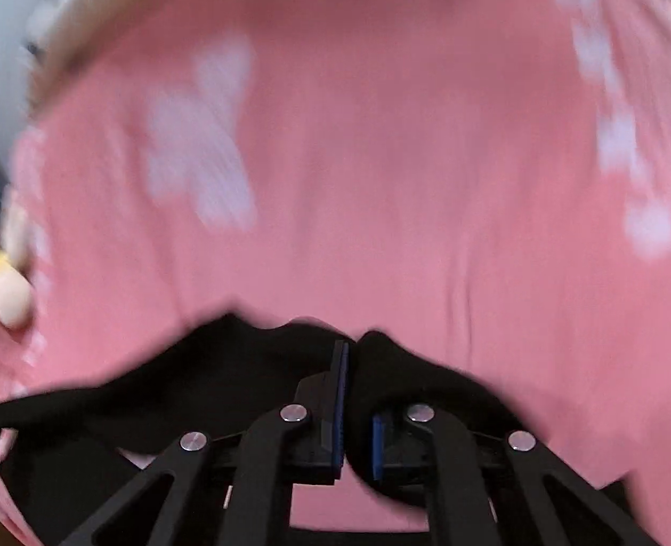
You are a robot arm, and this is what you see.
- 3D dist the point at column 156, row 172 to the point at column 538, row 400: 23.2in.
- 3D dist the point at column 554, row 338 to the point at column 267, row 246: 13.0in.
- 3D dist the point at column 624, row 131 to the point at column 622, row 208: 5.4in.
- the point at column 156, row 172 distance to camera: 18.9in.
